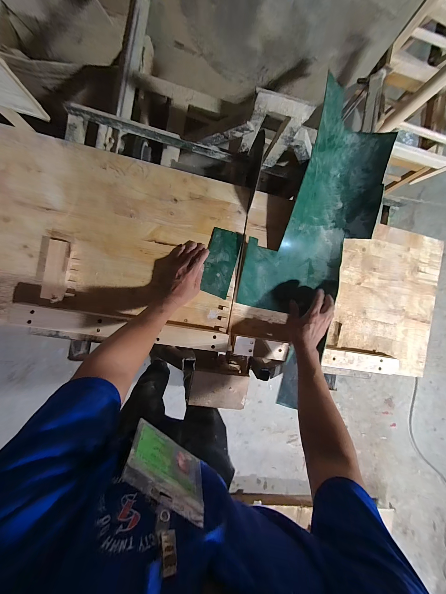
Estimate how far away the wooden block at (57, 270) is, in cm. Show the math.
Edge pixels: (60, 239), (52, 302)
True size ≈ 15.4 cm
Apparent size = √((60 - 52)² + (302 - 239)²) = 64 px
Focal length ≈ 220 px
Distance = focal length × true size / apparent size = 220 × 15.4 / 64 = 52.9 cm
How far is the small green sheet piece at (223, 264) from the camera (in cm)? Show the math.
Edge pixels: (228, 230), (211, 294)
True size ≈ 18.3 cm
Apparent size = √((228 - 211)² + (294 - 230)²) = 66 px
Distance = focal length × true size / apparent size = 220 × 18.3 / 66 = 61.0 cm
